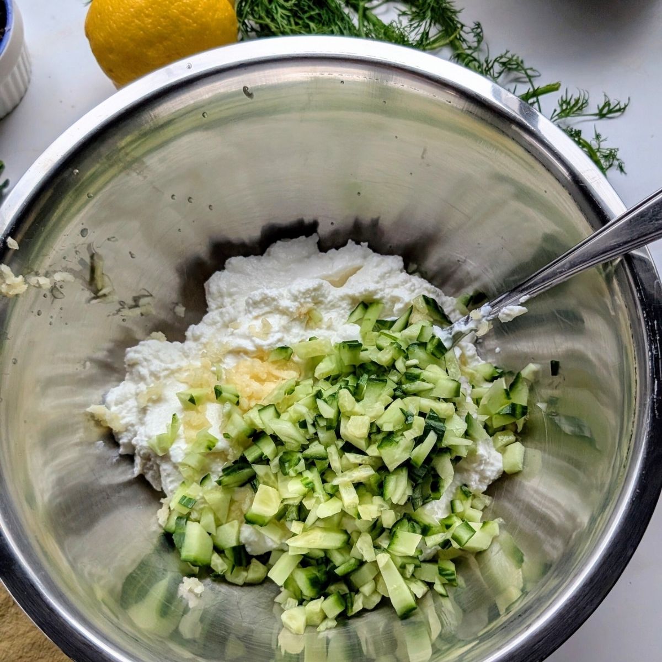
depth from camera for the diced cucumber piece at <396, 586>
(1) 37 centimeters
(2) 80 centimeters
(1) 37 centimeters
